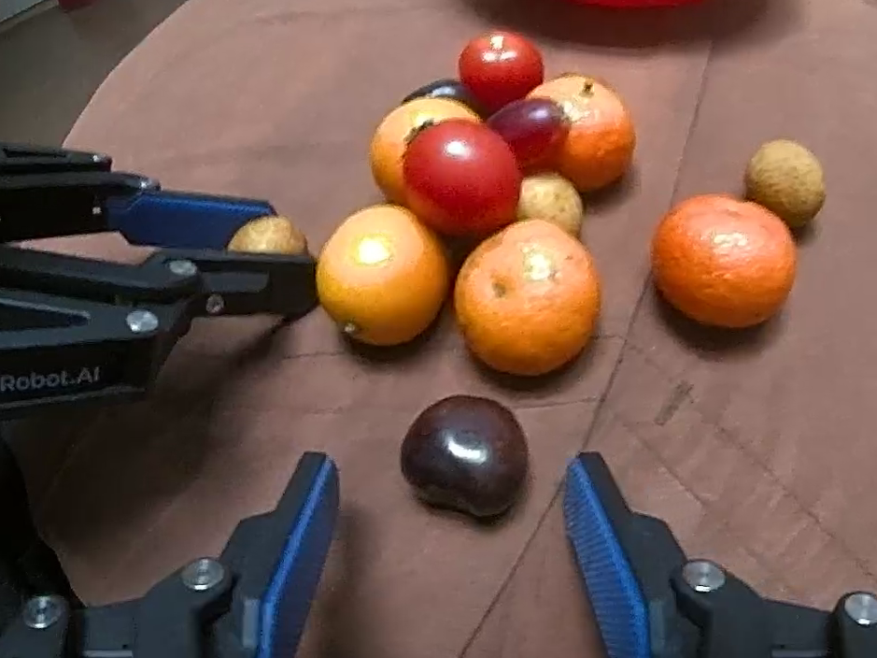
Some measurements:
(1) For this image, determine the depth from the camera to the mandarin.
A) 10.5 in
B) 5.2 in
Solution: B) 5.2 in
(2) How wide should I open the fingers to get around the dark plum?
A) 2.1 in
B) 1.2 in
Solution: B) 1.2 in
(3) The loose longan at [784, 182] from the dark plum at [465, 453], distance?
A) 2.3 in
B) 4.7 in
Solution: B) 4.7 in
